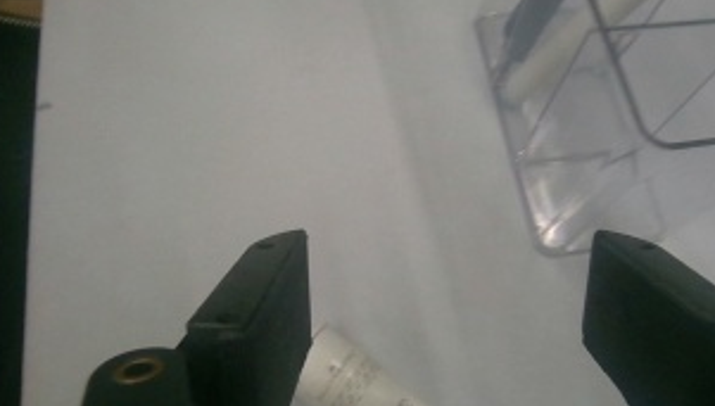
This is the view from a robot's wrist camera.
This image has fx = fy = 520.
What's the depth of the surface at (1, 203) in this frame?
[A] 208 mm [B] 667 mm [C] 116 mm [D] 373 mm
A

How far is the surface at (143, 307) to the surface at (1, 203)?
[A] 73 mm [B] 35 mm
A

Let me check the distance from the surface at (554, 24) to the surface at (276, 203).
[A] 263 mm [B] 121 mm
B

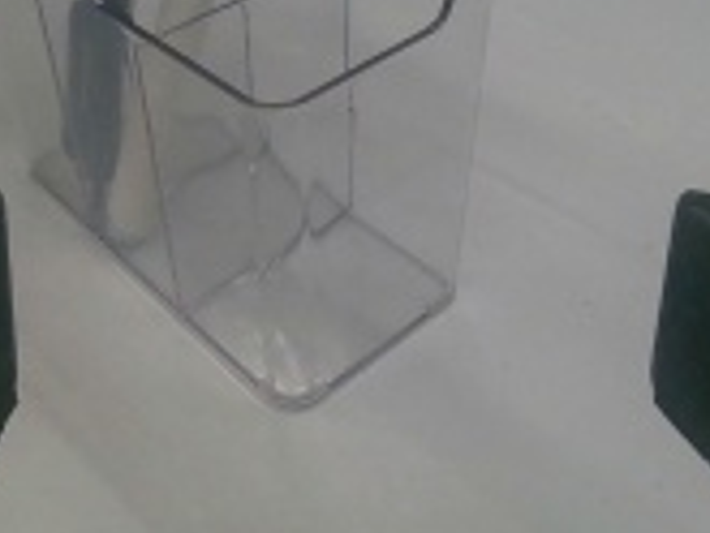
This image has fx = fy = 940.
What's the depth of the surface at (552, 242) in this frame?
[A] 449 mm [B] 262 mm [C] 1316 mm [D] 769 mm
B

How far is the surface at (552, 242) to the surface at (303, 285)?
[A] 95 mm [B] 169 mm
A

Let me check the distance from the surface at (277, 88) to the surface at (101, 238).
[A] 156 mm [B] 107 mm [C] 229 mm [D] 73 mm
D

